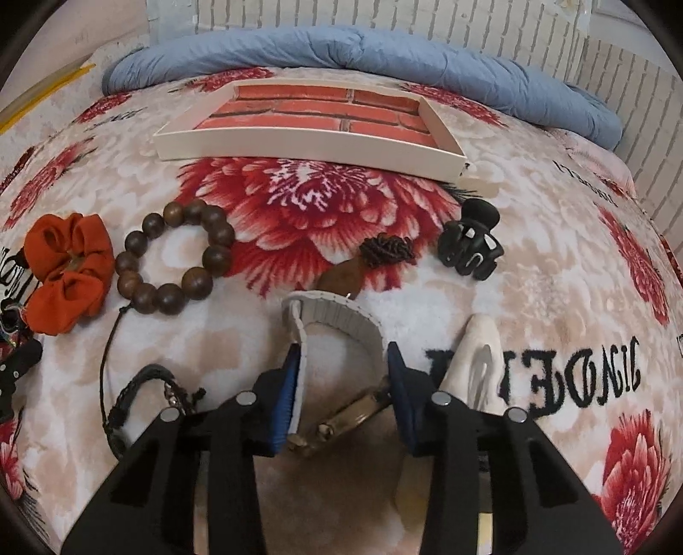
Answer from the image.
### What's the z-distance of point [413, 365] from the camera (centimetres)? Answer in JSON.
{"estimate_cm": 13}

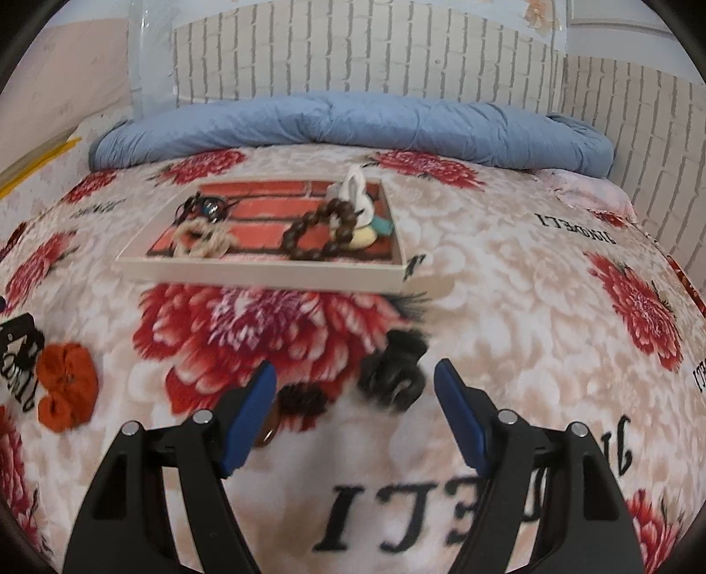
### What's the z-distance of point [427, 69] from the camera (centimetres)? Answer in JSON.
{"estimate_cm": 82}

